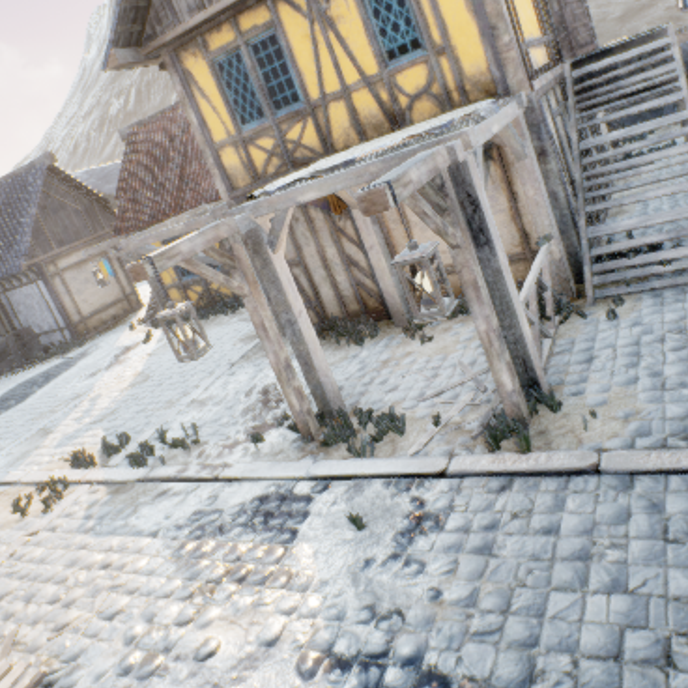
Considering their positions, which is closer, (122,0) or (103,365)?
(122,0)

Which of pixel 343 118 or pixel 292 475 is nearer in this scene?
pixel 292 475

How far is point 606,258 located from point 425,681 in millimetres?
7483

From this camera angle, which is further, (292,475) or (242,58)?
(242,58)

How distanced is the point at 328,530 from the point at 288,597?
2.60 feet

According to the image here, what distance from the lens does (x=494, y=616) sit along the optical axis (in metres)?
4.48

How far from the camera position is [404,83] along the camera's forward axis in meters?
8.67

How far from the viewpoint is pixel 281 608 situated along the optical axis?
5356 millimetres

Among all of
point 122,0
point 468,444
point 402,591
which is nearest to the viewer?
point 402,591

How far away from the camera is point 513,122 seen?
792 centimetres

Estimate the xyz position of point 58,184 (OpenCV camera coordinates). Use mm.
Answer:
(-9784, -5532, 19917)

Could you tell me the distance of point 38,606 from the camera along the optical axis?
22.3ft

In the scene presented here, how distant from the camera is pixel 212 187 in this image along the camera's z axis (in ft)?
48.8

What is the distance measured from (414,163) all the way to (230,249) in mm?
2844

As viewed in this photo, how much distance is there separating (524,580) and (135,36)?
10.1 m

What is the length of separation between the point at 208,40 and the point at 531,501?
8.83 metres

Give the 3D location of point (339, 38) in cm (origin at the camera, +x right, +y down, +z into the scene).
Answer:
(-8, -475, 873)

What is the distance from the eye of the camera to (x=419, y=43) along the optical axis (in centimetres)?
829

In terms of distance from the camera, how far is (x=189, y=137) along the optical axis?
16.1m

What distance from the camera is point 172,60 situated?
10.2 m

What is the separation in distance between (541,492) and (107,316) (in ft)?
61.4

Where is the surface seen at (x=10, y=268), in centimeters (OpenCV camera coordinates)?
(-1049, -245, 1860)

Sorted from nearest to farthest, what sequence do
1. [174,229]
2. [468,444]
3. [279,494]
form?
[468,444] < [279,494] < [174,229]
